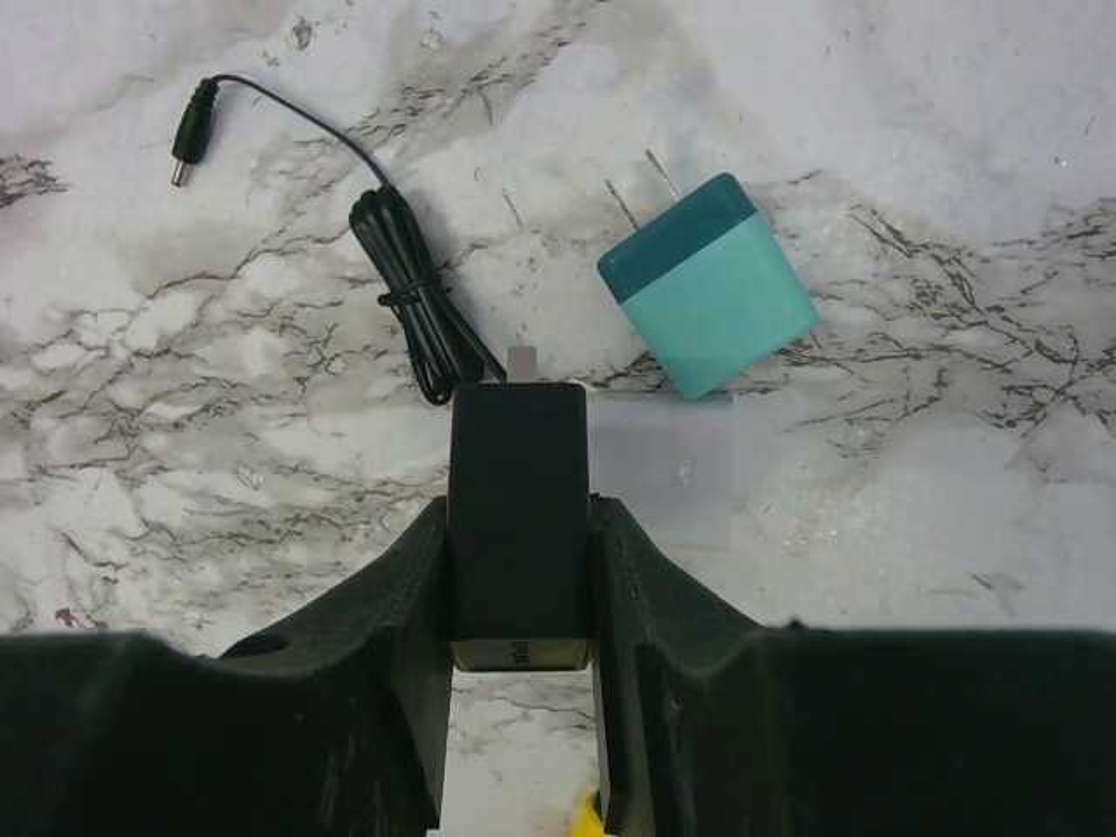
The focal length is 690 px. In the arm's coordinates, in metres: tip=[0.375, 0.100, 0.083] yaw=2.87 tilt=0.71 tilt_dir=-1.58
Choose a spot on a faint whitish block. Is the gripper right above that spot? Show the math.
Faint whitish block: at (680, 480)
Spot straight below the gripper: (536, 512)
Offset right in the picture: about 0.028 m
Offset up in the picture: about -0.004 m
Picture right, in the arm's axes = (cos(yaw), sin(yaw)) = (cos(2.87), sin(2.87)) = (-0.963, 0.268)
Picture up, in the arm's axes = (-sin(yaw), cos(yaw)) = (-0.268, -0.963)
Move = offset right * picture right + offset up * picture up = 0.028 * (-0.963, 0.268) + (-0.004) * (-0.268, -0.963) = (-0.026, 0.011) m
Goal = tip + move = (0.375, 0.100) + (-0.026, 0.011) = (0.349, 0.111) m
Length of the move = sqrt((-0.026)^2 + 0.011^2) = 0.028 m
Lined up (within 0.02 m)? 0.028 >= 0.02, so no
